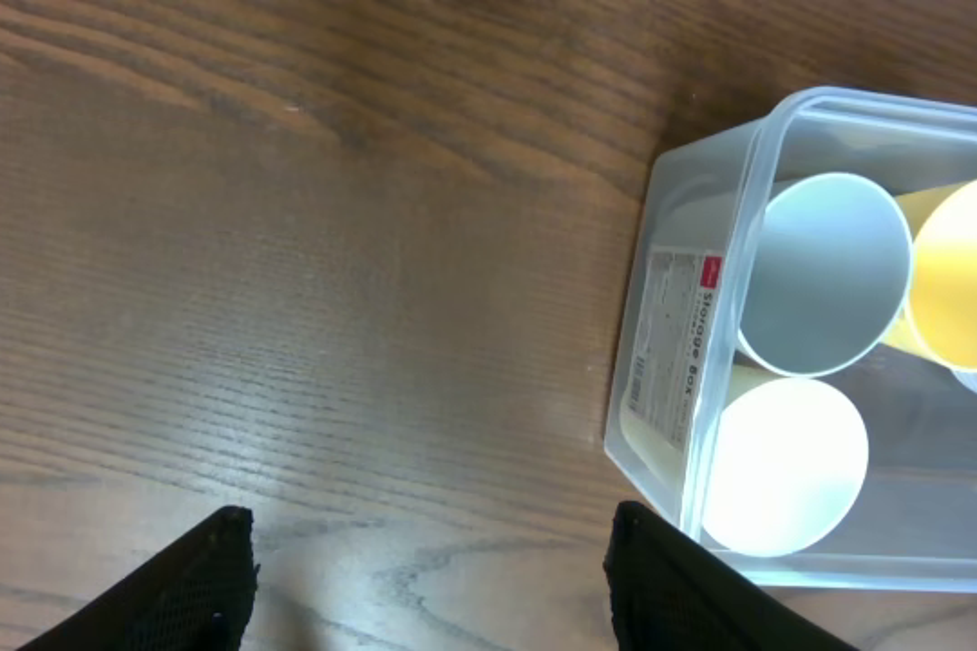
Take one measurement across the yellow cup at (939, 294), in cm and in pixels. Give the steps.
Actual span ≈ 6.8 cm
Endpoints: (939, 188), (939, 362)
Span in the image = 362 − 188 = 174 px
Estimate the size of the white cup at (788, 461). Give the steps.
Actual span ≈ 7.3 cm
Endpoints: (771, 555), (805, 378)
Span in the image = √((805 − 771)² + (555 − 378)²) = 180 px
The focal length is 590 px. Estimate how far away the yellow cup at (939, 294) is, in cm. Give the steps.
Distance from the camera = focal length × actual span / span in the image = 590 × 6.8 / 174 = 23.1 cm
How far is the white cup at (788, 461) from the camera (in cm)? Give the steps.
Distance from the camera = focal length × actual span / span in the image = 590 × 7.3 / 180 = 23.9 cm
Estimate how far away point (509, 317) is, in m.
0.297
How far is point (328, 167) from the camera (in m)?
0.272
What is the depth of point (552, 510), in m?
0.320
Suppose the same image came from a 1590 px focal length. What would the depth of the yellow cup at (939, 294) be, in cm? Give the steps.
Distance from the camera = focal length × actual span / span in the image = 1590 × 6.8 / 174 = 62.1 cm
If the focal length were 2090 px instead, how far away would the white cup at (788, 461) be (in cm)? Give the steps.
Distance from the camera = focal length × actual span / span in the image = 2090 × 7.3 / 180 = 84.8 cm
